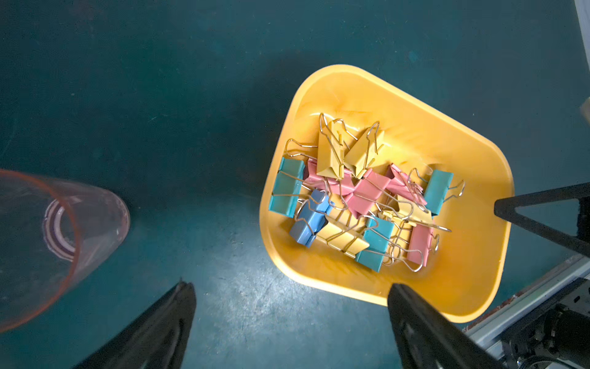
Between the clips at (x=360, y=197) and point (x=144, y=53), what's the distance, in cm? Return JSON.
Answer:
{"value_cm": 24.2}
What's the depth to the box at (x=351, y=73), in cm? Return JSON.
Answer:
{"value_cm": 16.5}
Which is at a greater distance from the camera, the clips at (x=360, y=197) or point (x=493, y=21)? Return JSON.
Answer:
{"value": "point (x=493, y=21)"}
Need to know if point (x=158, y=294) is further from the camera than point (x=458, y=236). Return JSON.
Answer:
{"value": false}
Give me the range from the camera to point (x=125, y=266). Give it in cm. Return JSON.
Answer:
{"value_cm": 17.7}
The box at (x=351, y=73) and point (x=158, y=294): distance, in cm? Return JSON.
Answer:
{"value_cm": 24.0}
